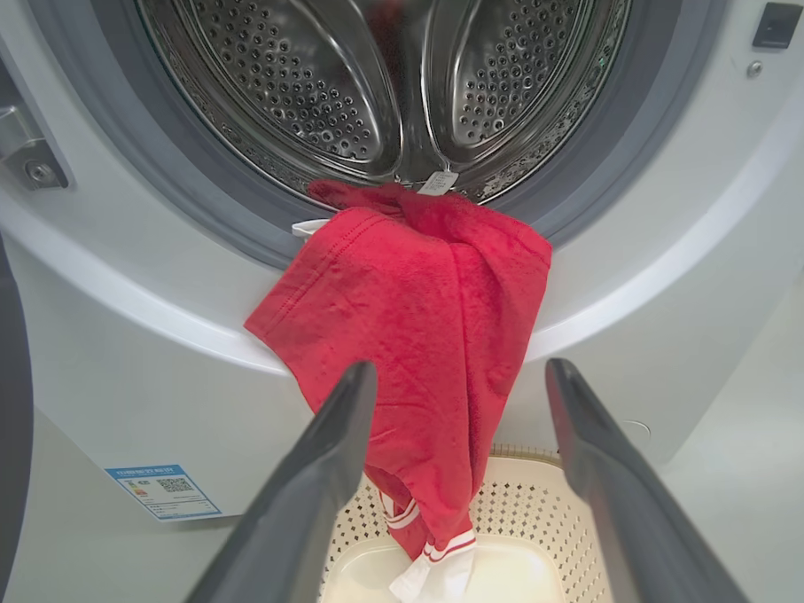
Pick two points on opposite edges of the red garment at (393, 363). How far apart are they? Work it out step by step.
Physical size ≈ 16.5 cm
Opposite edges: (248, 318), (506, 399)
Size in the image = √((506 - 248)² + (399 - 318)²) = 270 px
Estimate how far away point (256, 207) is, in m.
0.241
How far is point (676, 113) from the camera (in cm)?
22.2
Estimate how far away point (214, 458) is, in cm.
34.7
